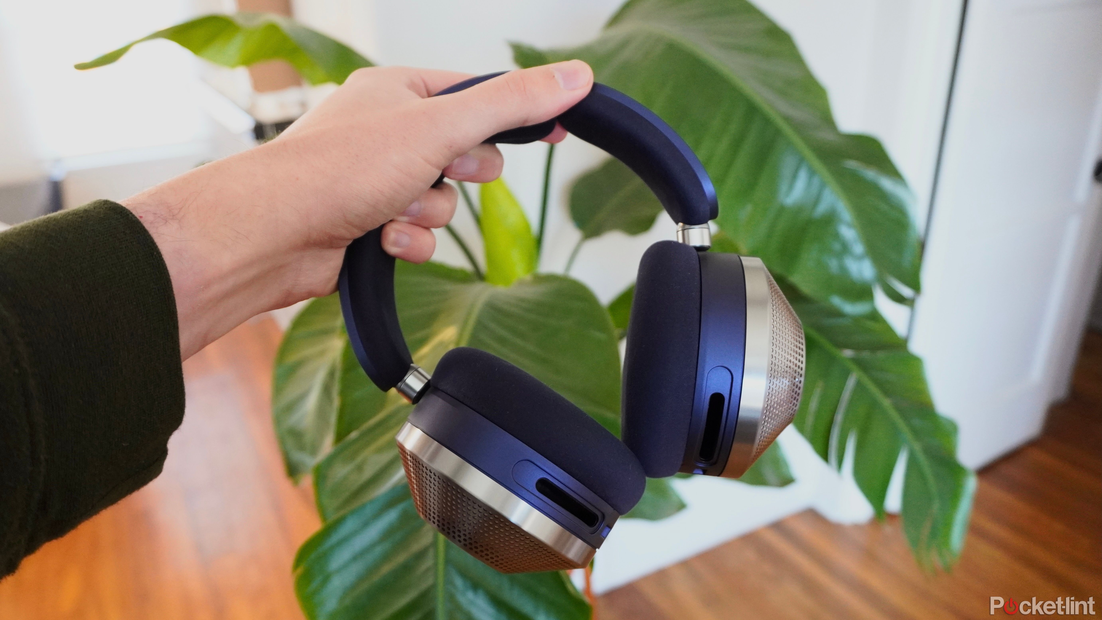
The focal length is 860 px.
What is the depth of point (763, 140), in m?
0.556
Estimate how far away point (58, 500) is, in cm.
32.7
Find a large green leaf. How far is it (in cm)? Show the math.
Location: (255, 44)
Edge pixels: (78, 64), (369, 62)
Span in the image = √((369 − 78)² + (64 − 62)²) = 291 px
True span ≈ 19.6 cm
Distance = focal length × true span / span in the image = 860 × 19.6 / 291 = 57.9 cm
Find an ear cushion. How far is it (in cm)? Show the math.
Location: (661, 356)
Edge pixels: (652, 477), (670, 241)
Span in the image = √((670 − 652)² + (477 − 241)²) = 237 px
True span ≈ 9.3 cm
Distance = focal length × true span / span in the image = 860 × 9.3 / 237 = 33.7 cm
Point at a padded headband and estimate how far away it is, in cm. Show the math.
Location: (586, 124)
Edge pixels: (345, 319), (669, 128)
Span in the image = √((669 − 345)² + (319 − 128)²) = 376 px
True span ≈ 16.1 cm
Distance = focal length × true span / span in the image = 860 × 16.1 / 376 = 36.8 cm
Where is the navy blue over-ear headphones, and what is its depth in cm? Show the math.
Location: (670, 373)
Edge pixels: (419, 505), (754, 259)
Span in the image = √((754 − 419)² + (505 − 259)²) = 416 px
True span ≈ 16.0 cm
Distance = focal length × true span / span in the image = 860 × 16.0 / 416 = 33.1 cm
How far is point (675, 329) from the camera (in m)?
0.331
